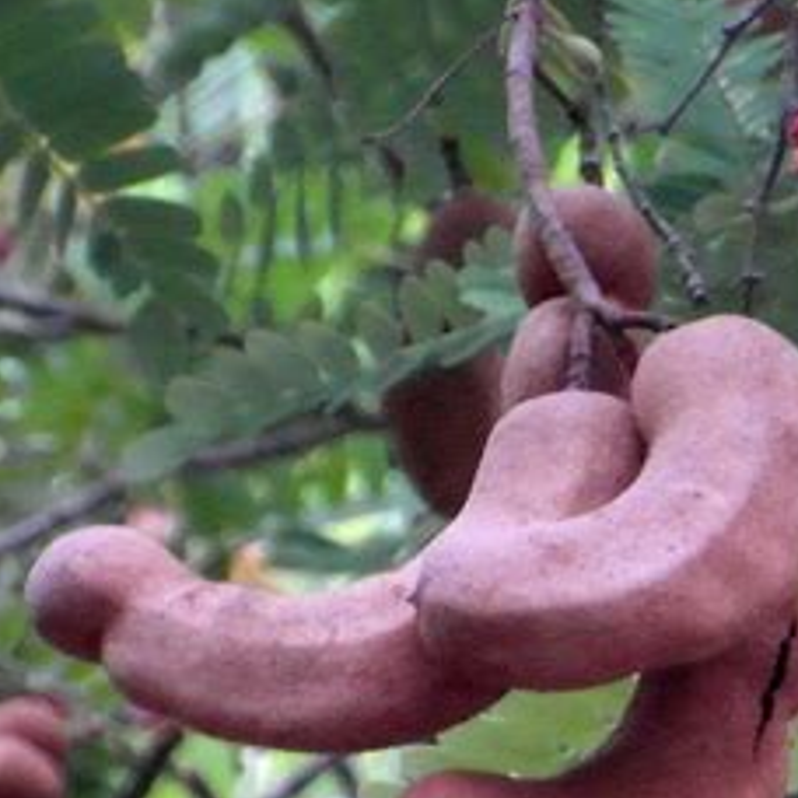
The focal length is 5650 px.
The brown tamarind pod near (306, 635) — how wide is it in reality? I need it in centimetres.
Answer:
around 2.3 cm
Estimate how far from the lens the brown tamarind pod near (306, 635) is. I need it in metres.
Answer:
around 0.835 m
